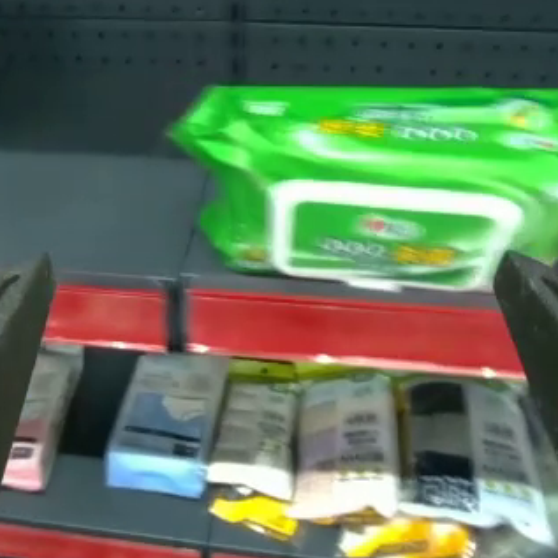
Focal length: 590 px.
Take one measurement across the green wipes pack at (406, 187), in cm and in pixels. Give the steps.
True span ≈ 10.0 cm
Endpoints: (406, 284), (407, 90)
Apparent span = √((407 − 406)² + (284 − 90)²) = 194 px
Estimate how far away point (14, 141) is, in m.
0.477
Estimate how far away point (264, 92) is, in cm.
31.1
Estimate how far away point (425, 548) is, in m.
0.578
